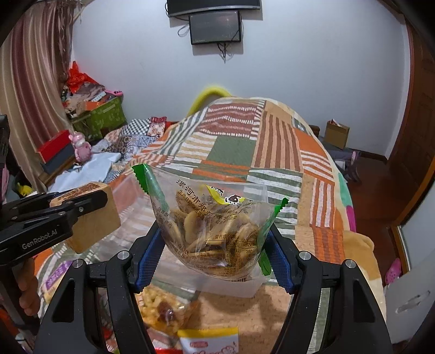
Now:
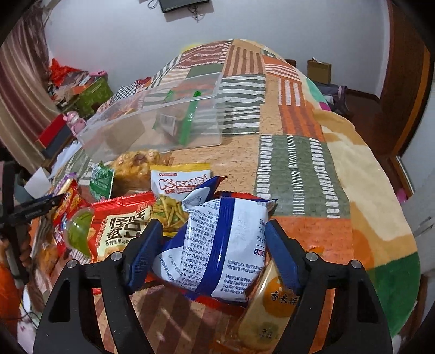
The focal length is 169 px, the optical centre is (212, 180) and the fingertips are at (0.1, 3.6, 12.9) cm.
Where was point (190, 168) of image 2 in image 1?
[220, 332]
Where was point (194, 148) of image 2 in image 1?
[224, 297]
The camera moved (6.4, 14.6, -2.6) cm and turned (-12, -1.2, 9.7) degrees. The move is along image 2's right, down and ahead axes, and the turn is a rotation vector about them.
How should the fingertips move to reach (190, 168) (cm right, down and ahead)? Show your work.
Same point in image 1: (220, 332)
Lens distortion: too large to triangulate
Estimated depth ≈ 18.6 cm
Right of the camera = (x − centre x) × depth ÷ focal length = (190 − 212) × 18.6 ÷ 169 = -2.4 cm
Down from the camera = (y − centre y) × depth ÷ focal length = (168 − 180) × 18.6 ÷ 169 = -1.3 cm
From the fingertips = (right, down, depth) − fingertips = (-2.4, -1.3, 18.6) − (0.1, 3.6, 12.9) = (-2.5, -4.9, 5.7) cm
If I closed now, would that point be between the fingertips? no
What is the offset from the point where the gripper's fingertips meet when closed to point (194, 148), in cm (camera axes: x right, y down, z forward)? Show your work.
Same point in image 1: (224, 297)
Lens distortion: too large to triangulate
Estimated depth ≈ 22.8 cm
Right of the camera = (x − centre x) × depth ÷ focal length = (194 − 212) × 22.8 ÷ 169 = -2.4 cm
Down from the camera = (y − centre y) × depth ÷ focal length = (148 − 180) × 22.8 ÷ 169 = -4.3 cm
From the fingertips = (right, down, depth) − fingertips = (-2.4, -4.3, 22.8) − (0.1, 3.6, 12.9) = (-2.5, -7.9, 9.9) cm
If I closed now, would that point be between the fingertips? no
